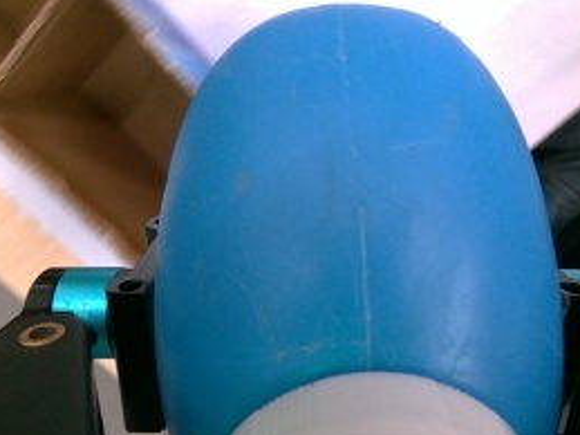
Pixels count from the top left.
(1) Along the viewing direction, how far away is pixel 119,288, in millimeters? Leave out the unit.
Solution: 86
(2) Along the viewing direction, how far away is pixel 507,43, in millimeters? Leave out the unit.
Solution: 408
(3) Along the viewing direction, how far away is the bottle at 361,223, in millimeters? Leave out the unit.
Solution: 69
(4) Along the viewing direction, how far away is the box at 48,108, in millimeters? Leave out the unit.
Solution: 359
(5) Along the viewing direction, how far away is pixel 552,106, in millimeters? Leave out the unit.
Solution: 420
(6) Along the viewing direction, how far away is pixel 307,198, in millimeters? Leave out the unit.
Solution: 71
